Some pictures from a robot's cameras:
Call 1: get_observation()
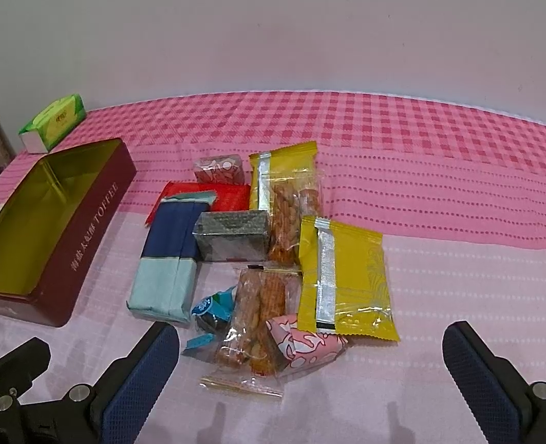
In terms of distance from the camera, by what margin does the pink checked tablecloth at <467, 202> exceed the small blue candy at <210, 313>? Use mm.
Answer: 72
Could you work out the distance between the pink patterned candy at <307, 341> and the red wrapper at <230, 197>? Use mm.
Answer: 169
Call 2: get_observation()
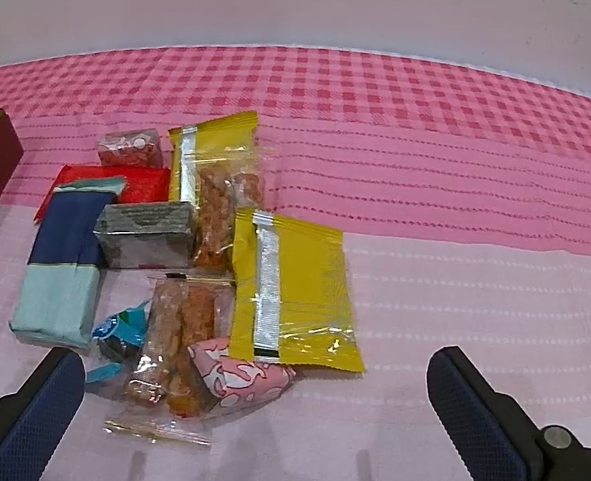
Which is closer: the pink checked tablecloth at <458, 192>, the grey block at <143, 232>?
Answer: grey block
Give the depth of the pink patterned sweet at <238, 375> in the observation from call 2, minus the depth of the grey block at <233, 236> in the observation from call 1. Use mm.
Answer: -67
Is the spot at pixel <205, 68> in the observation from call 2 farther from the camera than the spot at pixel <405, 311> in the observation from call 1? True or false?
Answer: true
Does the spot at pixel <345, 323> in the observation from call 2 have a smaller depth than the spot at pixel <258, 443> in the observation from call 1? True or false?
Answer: false
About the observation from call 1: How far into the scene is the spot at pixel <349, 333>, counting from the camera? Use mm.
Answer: 183
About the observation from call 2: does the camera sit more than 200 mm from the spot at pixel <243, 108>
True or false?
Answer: true
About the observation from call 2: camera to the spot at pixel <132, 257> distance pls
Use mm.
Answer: 238
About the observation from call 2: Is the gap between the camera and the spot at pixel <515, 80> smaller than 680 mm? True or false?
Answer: true
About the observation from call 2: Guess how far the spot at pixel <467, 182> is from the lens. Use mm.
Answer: 312
